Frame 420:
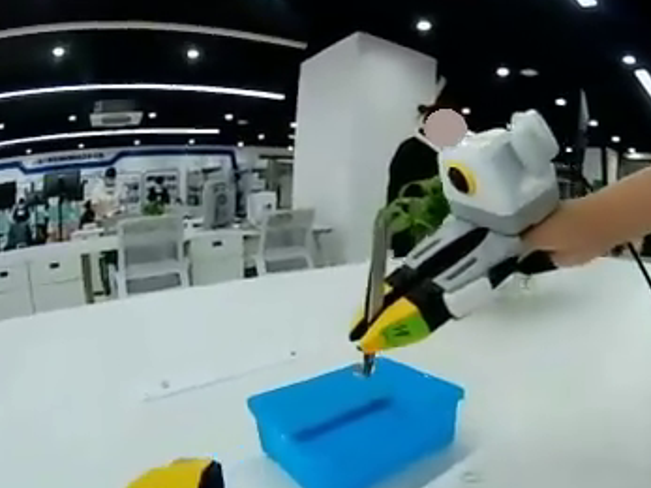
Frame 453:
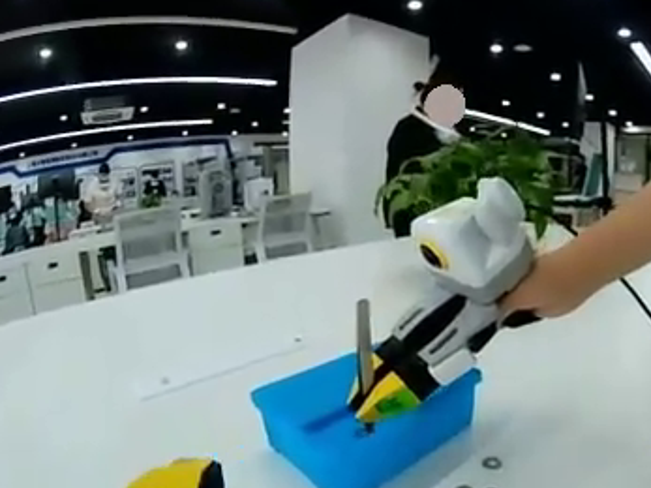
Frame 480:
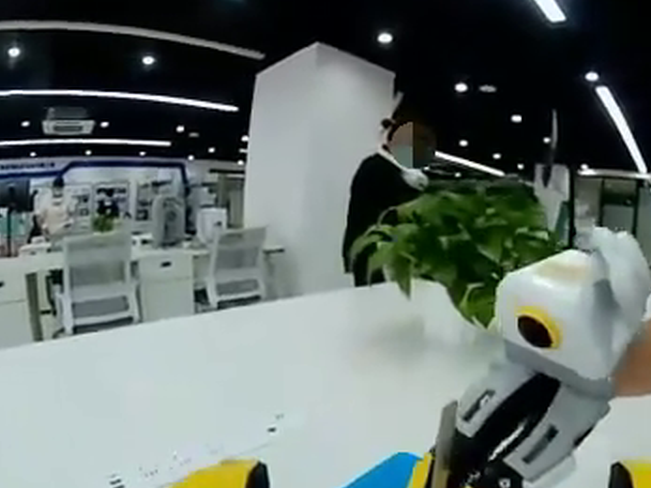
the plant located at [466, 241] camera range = 648 millimeters
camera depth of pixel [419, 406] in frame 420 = 369 millimeters
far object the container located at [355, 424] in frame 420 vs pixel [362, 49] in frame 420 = pixel [362, 49] in frame 420
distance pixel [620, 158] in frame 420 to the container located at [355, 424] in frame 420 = 5885 millimeters
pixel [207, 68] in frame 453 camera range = 4722 millimeters
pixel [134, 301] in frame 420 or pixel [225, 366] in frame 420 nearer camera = pixel [225, 366] in frame 420
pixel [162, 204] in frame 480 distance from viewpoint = 3242 millimeters
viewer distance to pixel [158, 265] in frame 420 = 2403 millimeters
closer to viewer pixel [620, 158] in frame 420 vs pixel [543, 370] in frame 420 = pixel [543, 370] in frame 420
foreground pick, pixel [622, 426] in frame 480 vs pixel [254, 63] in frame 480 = pixel [622, 426] in frame 480
